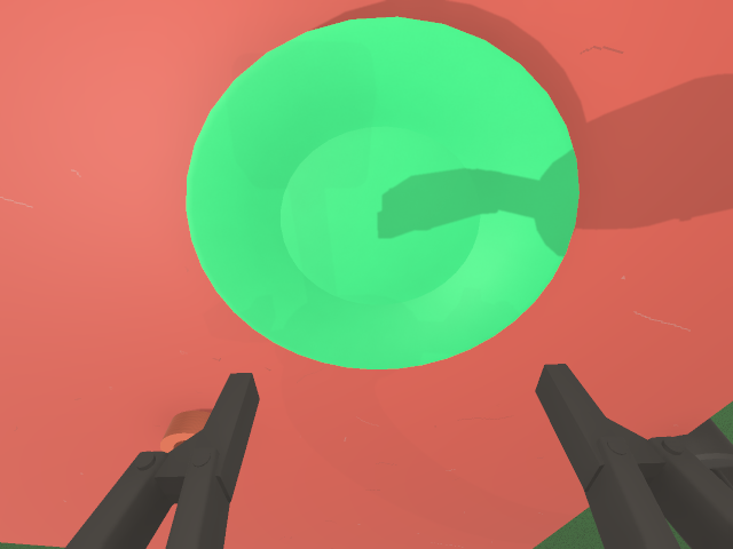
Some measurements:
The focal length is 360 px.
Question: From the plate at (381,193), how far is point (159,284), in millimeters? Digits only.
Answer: 142

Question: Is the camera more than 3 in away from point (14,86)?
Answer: Yep

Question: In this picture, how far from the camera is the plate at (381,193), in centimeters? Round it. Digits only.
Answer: 18

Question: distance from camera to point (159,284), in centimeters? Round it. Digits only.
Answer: 21

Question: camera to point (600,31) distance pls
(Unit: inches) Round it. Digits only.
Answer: 6

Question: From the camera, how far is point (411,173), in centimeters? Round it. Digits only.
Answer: 17

